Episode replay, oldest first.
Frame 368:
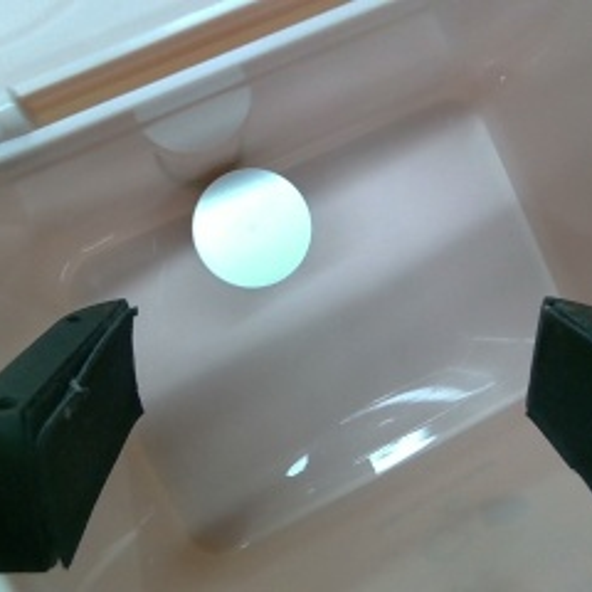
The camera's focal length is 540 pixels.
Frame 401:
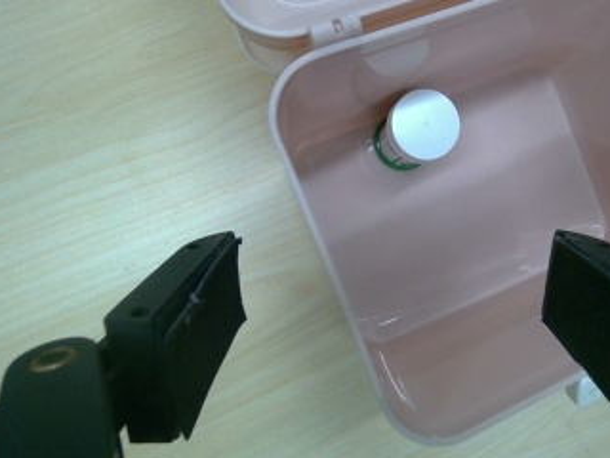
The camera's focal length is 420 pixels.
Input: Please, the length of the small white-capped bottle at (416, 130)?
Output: 2.2 inches
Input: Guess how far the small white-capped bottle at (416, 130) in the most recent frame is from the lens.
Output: 9.0 inches
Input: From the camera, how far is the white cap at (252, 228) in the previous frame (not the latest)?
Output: 7.0 inches
